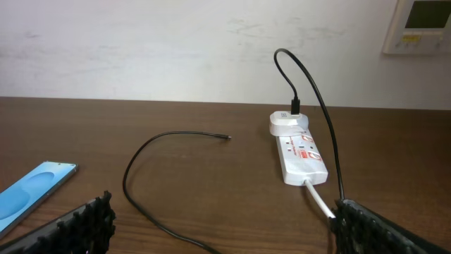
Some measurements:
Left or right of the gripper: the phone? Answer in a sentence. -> The phone is positioned to the gripper's left.
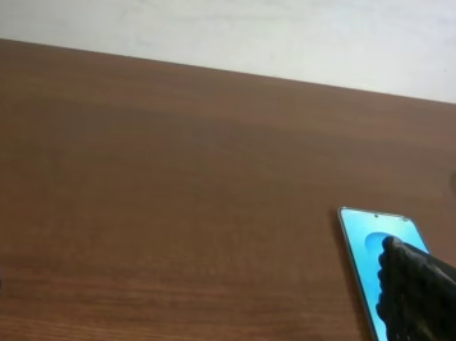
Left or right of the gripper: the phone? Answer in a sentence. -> The phone is positioned to the gripper's right.
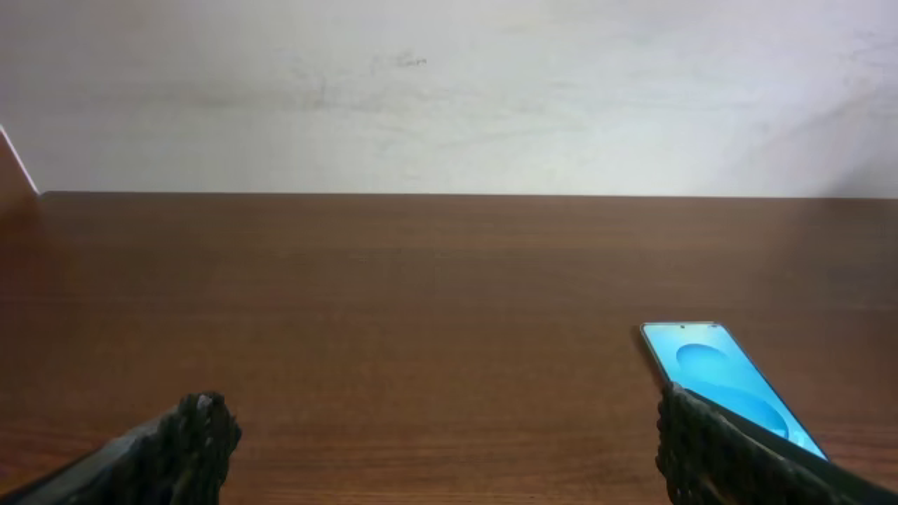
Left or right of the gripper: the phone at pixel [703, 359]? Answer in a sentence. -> The phone is positioned to the gripper's right.
